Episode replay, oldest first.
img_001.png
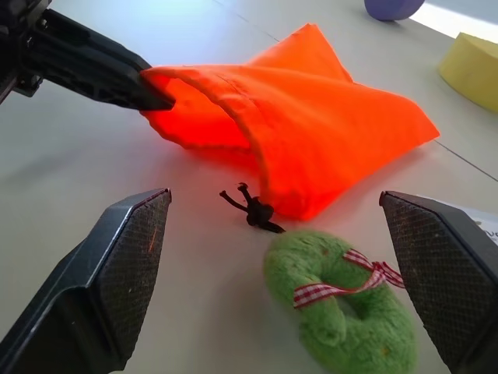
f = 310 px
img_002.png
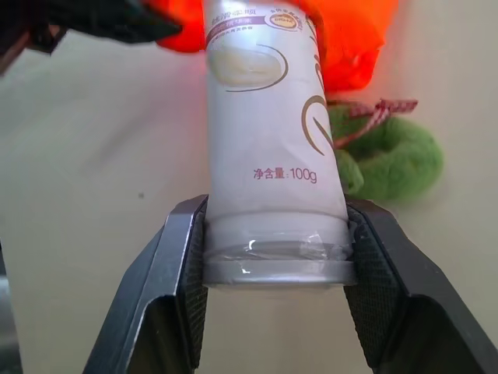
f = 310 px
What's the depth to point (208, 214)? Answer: 80 millimeters.
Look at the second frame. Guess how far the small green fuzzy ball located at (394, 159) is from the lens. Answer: 138 millimeters.
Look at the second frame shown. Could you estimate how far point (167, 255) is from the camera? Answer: 65 millimeters.
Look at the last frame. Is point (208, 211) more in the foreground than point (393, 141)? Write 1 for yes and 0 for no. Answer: 1
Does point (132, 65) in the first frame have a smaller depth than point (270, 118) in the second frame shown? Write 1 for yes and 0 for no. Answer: 0
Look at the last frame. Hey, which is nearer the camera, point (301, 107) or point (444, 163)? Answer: Point (301, 107).
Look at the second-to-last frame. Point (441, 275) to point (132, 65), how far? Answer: 169 millimeters.
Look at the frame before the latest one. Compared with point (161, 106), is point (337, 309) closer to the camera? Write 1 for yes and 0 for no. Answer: 1
